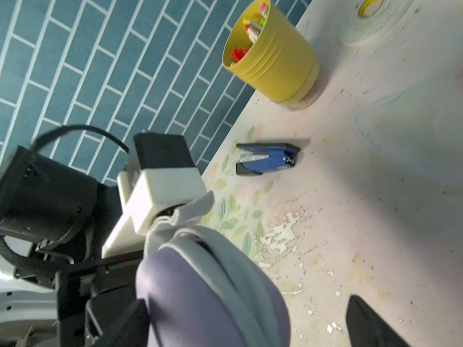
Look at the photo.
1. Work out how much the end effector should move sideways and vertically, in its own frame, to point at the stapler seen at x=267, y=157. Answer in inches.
The gripper should go 2 inches to the right and 4 inches down.
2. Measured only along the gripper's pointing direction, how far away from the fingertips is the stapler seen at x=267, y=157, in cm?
Estimated 35 centimeters.
